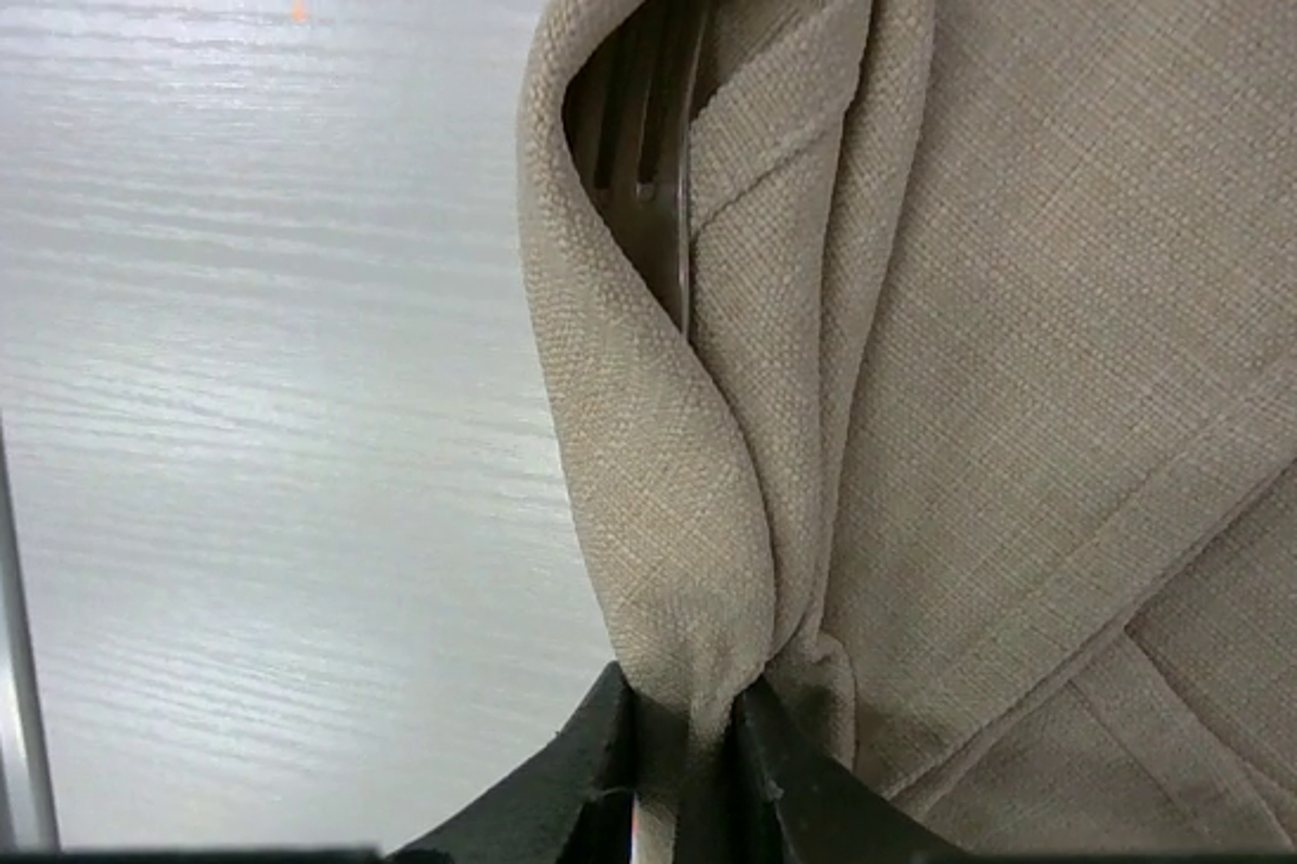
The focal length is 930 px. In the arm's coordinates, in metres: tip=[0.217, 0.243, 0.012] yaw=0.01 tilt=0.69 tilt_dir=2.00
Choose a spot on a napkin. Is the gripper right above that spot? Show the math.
Napkin: pixel (1078, 356)
Where the gripper would land: (681, 699)
Gap right in the picture ≈ 0.056 m
Gap up in the picture ≈ 0.053 m
Picture right, in the arm's axes = (cos(yaw), sin(yaw)) = (cos(0.01), sin(0.01)) = (1.000, 0.010)
Picture up, in the arm's axes = (-sin(yaw), cos(yaw)) = (-0.010, 1.000)
Move = gap right * picture right + gap up * picture up = 0.056 * (1.000, 0.010) + 0.053 * (-0.010, 1.000) = (0.055, 0.054) m
New position = tip + move = (0.217, 0.243) + (0.055, 0.054) = (0.272, 0.297) m
Distance to move = sqrt(0.055^2 + 0.054^2) = 0.077 m
Lined up (within 0.02 m)? 0.077 >= 0.02, so no
